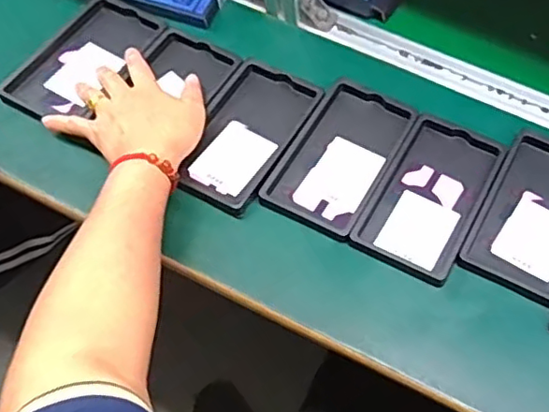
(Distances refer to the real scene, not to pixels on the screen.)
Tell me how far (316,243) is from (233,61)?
21.7cm

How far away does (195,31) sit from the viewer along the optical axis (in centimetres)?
67.2

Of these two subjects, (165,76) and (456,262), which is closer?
(456,262)

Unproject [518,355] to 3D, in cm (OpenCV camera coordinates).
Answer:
(21.3, 13.0, 48.6)

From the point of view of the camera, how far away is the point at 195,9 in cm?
66.9

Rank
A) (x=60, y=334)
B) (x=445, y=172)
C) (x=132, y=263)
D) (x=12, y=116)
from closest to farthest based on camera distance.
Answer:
(x=60, y=334), (x=132, y=263), (x=445, y=172), (x=12, y=116)

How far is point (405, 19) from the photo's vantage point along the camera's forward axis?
0.65 meters

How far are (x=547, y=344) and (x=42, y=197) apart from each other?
0.48 m

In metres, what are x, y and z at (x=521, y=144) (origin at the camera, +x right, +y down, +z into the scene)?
(0.239, -0.060, 0.553)

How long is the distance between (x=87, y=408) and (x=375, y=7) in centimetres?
50.8

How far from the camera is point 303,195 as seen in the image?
55.9cm

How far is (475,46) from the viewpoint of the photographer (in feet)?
2.05

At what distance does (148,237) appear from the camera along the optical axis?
0.49 metres

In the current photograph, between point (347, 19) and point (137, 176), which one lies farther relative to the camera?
point (347, 19)

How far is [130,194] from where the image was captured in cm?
49.2

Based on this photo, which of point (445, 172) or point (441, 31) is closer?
point (445, 172)

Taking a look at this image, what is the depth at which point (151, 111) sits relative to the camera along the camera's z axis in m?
0.56

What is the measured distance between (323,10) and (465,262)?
328 mm

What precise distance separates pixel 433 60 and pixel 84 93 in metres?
0.36

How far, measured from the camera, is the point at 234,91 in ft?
2.05

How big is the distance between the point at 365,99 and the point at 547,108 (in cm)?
18.8

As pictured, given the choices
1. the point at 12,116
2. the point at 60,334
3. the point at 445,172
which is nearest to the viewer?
the point at 60,334

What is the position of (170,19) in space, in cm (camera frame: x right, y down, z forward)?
(-10.6, -19.7, 67.2)
